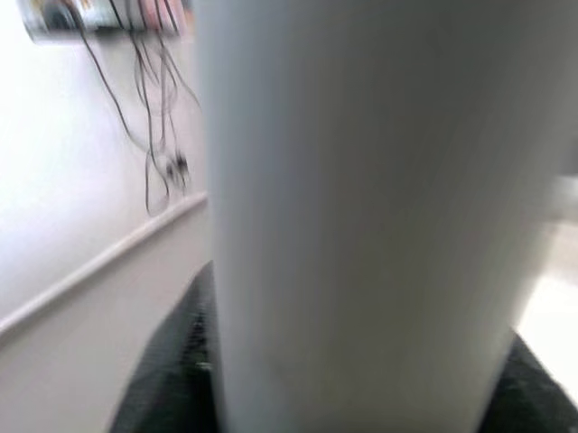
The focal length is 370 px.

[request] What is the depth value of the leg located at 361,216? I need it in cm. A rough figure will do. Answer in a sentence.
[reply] The estimated depth of the leg located at 361,216 from the camera is 5 cm.
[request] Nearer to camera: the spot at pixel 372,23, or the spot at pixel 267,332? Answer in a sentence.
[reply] Out of the spot at pixel 372,23 and the spot at pixel 267,332, closest to the camera is the spot at pixel 372,23.
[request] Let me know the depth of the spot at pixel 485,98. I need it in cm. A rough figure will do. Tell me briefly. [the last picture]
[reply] The depth of the spot at pixel 485,98 is 4 cm.
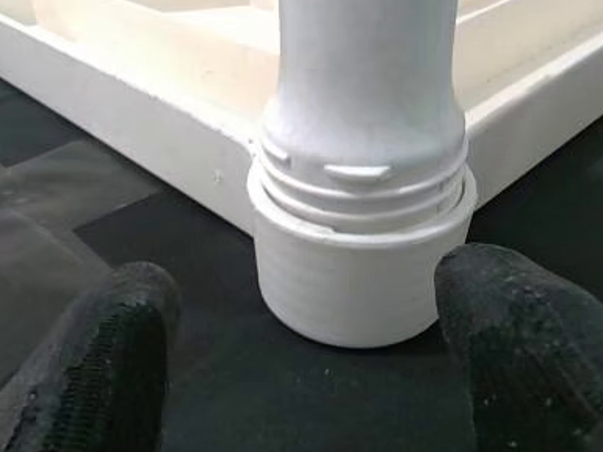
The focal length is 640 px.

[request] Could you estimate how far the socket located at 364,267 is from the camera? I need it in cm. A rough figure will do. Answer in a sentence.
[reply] The scene depth at the socket located at 364,267 is 14 cm.
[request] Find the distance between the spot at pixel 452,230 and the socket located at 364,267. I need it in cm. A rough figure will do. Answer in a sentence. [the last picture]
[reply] The segment joining the spot at pixel 452,230 and the socket located at 364,267 has a length of 2 cm.
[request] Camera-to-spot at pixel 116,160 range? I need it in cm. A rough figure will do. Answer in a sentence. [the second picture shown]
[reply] The camera is separated from the spot at pixel 116,160 by 23 cm.
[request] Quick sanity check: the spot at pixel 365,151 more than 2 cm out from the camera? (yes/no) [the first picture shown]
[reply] yes
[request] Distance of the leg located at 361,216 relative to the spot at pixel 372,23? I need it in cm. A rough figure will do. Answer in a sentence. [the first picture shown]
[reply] The spot at pixel 372,23 and the leg located at 361,216 are 2 cm apart.
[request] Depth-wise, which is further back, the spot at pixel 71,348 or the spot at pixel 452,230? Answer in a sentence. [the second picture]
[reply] Of the two, the spot at pixel 71,348 and the spot at pixel 452,230, the farther is the spot at pixel 452,230.
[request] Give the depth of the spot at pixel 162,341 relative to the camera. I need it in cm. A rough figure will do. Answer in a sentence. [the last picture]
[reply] The camera is separated from the spot at pixel 162,341 by 9 cm.
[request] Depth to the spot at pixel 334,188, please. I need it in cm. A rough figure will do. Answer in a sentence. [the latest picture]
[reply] From where the picture was taken, the spot at pixel 334,188 is about 13 cm away.
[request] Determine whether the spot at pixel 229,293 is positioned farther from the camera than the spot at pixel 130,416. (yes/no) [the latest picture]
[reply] yes
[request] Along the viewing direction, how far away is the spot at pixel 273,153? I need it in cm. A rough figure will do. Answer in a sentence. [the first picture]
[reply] The distance from the camera to the spot at pixel 273,153 is 5 cm.
